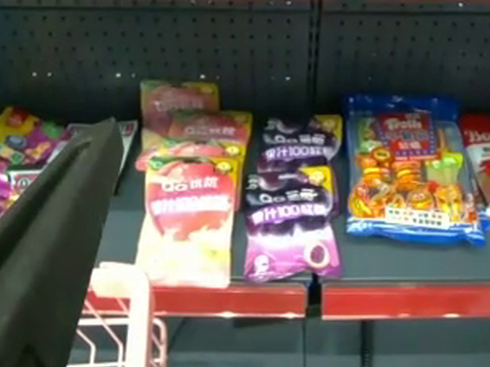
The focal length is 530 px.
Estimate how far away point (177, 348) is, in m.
0.900
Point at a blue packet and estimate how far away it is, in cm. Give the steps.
Location: (411, 178)
Edge pixels: (350, 168), (469, 168)
Apparent size = 469 - 350 = 119 px
Actual size ≈ 15.5 cm
Depth = focal length × actual size / apparent size = 530 × 15.5 / 119 = 69.0 cm
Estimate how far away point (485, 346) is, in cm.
95.6
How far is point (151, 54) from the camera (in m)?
0.701
